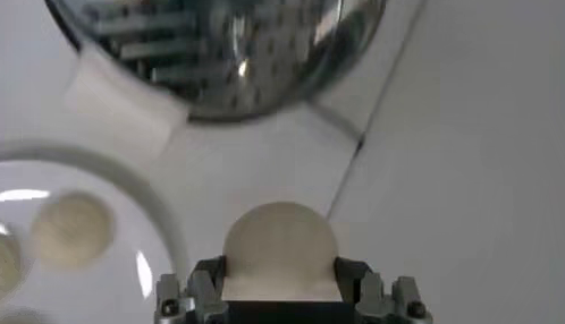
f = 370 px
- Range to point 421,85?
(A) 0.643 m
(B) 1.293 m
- (A)
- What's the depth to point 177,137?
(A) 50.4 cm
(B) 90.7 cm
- (A)
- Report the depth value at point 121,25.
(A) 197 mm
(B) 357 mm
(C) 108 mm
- (B)
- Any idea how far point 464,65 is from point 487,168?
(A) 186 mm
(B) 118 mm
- (A)
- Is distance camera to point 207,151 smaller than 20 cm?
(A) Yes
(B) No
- (B)
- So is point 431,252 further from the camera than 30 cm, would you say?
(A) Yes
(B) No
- (A)
